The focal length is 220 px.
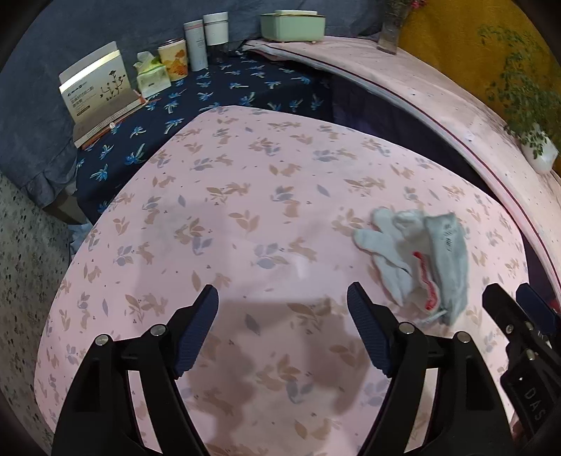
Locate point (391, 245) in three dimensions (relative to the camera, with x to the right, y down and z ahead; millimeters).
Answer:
(106, 17, 189)

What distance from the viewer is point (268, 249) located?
0.652 ft

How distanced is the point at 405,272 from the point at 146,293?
247 millimetres

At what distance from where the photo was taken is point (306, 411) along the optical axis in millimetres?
124

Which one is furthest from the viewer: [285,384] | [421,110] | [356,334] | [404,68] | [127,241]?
[404,68]

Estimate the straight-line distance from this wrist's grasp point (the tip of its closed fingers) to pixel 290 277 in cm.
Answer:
5.4

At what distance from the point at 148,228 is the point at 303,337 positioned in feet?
0.651

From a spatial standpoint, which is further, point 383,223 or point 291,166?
point 291,166

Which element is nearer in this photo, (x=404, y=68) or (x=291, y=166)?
(x=291, y=166)

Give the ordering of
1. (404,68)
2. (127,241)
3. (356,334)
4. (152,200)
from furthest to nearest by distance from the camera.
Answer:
(404,68)
(152,200)
(127,241)
(356,334)

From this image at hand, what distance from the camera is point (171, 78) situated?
478mm

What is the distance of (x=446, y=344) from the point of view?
0.198 ft

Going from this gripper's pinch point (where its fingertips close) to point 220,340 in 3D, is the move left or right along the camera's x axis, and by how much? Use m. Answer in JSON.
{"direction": "left", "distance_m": 0.049}

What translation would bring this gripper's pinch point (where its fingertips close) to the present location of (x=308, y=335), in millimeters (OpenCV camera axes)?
(22, 53, 27)

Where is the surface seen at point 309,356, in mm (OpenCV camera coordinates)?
(22, 103, 149)

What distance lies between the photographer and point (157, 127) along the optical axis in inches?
13.94

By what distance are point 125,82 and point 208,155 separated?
1.680ft

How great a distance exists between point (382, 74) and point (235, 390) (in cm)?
58.2

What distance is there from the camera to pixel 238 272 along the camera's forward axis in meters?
0.187

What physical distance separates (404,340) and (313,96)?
636mm

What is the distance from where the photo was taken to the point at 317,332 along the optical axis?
159mm

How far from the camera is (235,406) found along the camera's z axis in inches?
4.94

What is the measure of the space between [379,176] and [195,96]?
448 millimetres

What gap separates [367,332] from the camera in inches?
3.33

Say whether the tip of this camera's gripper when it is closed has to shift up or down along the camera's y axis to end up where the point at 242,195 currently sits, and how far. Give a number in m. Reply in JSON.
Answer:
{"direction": "up", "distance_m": 0.071}

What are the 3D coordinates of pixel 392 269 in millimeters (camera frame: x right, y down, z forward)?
(103, 38, 178)
